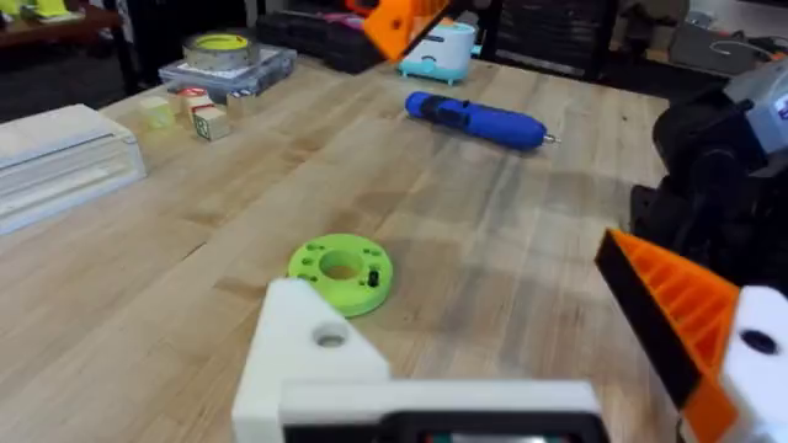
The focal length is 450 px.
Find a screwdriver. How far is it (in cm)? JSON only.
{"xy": [474, 119], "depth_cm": 62.0}
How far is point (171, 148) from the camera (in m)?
0.549
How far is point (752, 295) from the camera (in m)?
0.134
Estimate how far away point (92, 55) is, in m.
3.133
